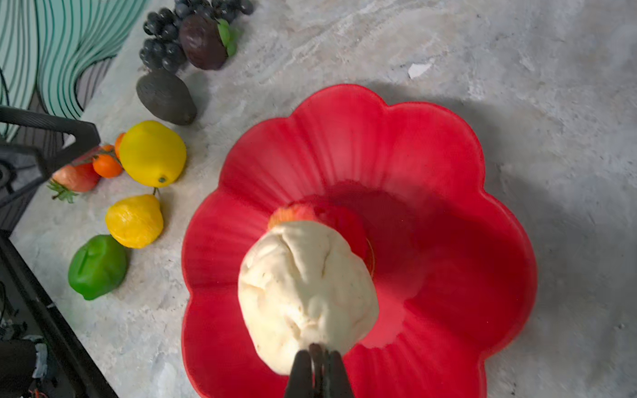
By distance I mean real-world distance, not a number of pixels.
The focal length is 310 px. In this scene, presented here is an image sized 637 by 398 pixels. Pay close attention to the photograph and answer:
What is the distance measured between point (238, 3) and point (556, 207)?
0.42 m

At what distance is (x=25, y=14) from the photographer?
491 mm

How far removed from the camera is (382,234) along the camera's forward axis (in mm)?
250

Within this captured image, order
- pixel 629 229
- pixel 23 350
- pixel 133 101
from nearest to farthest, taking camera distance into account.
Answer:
pixel 629 229, pixel 23 350, pixel 133 101

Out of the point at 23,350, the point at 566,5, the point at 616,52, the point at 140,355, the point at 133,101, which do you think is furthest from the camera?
the point at 133,101

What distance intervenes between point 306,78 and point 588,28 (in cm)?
24.5

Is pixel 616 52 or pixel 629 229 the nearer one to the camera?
pixel 629 229

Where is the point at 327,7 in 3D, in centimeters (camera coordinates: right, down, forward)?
(1.1, -21.4, 36.2)

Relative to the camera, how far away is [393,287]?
0.767 ft

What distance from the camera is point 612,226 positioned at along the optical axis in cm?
19.3

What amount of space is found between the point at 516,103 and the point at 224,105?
0.31 metres

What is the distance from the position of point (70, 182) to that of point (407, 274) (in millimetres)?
455

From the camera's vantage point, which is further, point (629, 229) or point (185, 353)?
point (185, 353)

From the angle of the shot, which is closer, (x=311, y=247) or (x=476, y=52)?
(x=311, y=247)

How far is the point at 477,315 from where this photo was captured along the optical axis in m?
0.18

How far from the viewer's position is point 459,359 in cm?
17.4

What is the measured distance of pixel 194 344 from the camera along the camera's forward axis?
24.0cm

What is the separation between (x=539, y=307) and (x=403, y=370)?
0.09 m

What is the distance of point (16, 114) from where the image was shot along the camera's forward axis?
0.664ft

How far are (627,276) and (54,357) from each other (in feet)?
1.76

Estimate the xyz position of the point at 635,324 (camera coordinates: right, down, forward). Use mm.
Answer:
(179, 66, 176)

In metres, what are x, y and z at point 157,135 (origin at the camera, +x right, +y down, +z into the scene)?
(-0.185, -0.069, 0.352)

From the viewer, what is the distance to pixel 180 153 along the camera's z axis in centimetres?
36.5
